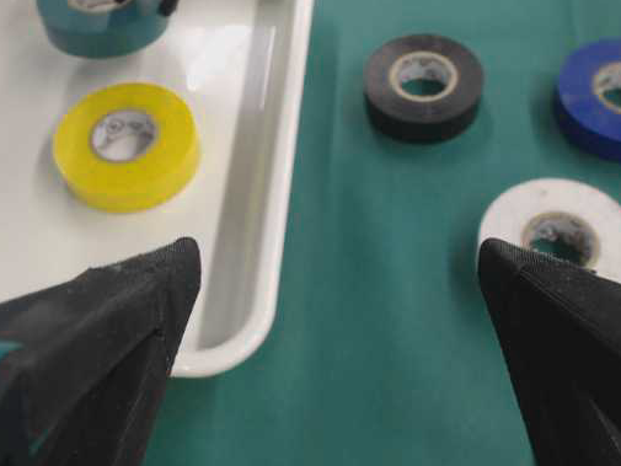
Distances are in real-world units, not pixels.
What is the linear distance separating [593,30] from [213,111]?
0.235 m

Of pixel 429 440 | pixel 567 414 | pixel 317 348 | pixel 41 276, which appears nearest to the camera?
pixel 567 414

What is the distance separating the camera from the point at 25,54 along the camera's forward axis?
1.602ft

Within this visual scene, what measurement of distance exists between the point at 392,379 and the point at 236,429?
75 millimetres

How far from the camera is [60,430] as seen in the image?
12.9 cm

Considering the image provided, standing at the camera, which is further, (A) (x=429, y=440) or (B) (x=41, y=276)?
(B) (x=41, y=276)

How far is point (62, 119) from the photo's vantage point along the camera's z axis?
1.403 feet

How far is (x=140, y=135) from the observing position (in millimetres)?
438

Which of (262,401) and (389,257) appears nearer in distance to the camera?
(262,401)

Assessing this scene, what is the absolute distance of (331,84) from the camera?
1.512ft

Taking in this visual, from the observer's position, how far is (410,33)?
18.85 inches

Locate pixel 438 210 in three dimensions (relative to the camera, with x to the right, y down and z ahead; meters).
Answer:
(0.067, -0.012, 0.409)

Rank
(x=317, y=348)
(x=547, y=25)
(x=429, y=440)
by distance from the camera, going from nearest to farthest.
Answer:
(x=429, y=440) → (x=317, y=348) → (x=547, y=25)

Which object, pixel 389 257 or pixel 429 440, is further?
pixel 389 257

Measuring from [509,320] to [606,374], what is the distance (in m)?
0.042

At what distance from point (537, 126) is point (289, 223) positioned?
0.151m

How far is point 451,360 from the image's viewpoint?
1.197 feet

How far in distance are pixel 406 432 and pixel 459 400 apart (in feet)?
0.094

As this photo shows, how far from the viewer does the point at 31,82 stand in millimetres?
475

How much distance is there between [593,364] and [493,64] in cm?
37.9

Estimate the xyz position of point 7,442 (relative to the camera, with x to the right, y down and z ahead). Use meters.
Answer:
(-0.035, 0.024, 0.090)

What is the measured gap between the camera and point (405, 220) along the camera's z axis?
40.8cm

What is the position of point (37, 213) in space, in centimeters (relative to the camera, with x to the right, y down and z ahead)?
(-14.6, -1.1, 42.4)
